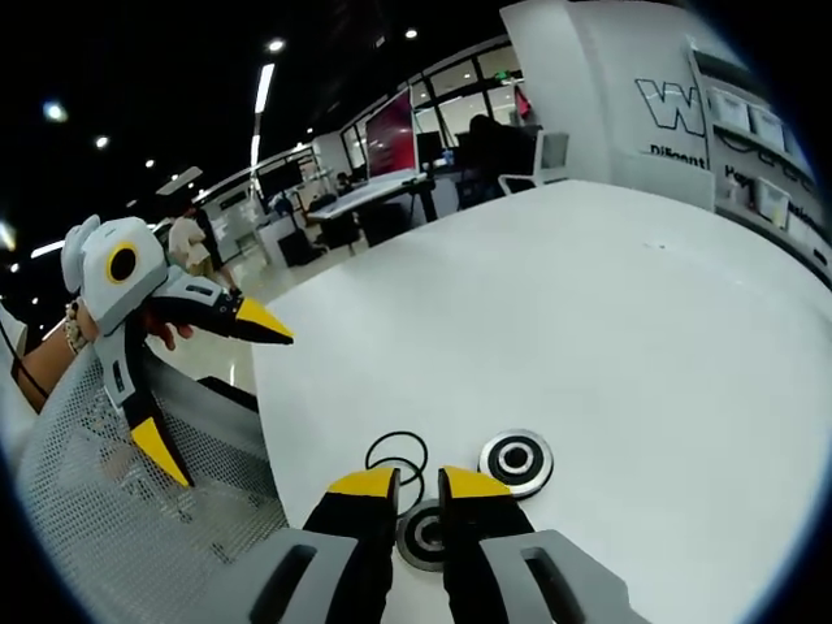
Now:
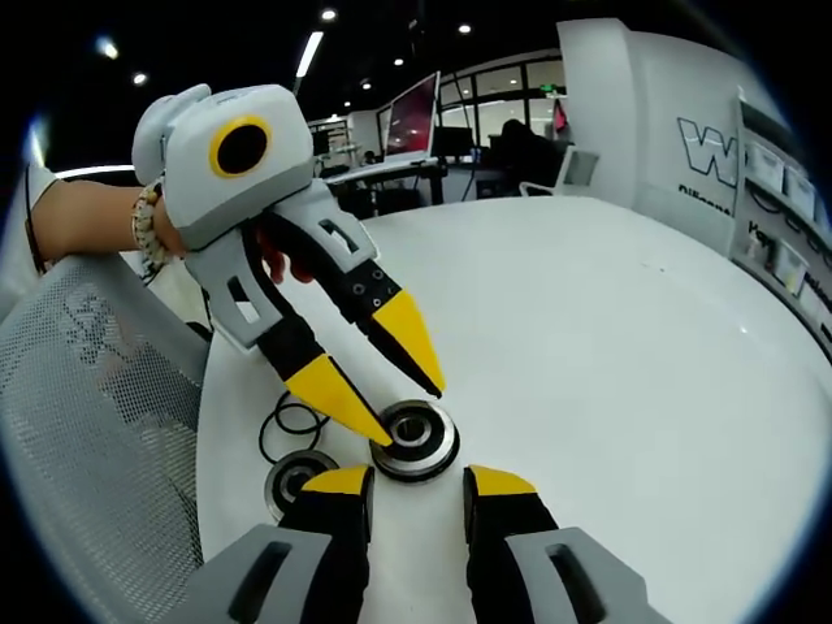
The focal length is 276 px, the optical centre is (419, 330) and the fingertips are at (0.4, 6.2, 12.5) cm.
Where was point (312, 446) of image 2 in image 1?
[421, 493]
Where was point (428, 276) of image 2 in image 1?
[438, 294]
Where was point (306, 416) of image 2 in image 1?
[402, 466]
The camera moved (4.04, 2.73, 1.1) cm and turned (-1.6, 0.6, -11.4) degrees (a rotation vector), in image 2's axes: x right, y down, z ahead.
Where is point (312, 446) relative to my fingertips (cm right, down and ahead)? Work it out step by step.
In image 1: (421, 493)
Lens distortion: too large to triangulate
Depth ≈ 13.8 cm
Right of the camera ≈ -6.0 cm
Down from the camera ≈ 6.6 cm
Offset = (right, down, depth) − fingertips = (-6.0, 6.6, 13.8) − (0.4, 6.2, 12.5) = (-6.4, 0.4, 1.3) cm
Between the fingers? no
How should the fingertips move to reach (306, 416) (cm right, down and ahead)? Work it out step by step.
In image 1: (402, 466)
Lens distortion: too large to triangulate
Depth ≈ 15.8 cm
Right of the camera ≈ -7.2 cm
Down from the camera ≈ 5.4 cm
Offset = (right, down, depth) − fingertips = (-7.2, 5.4, 15.8) − (0.4, 6.2, 12.5) = (-7.6, -0.8, 3.3) cm
Between the fingers? no
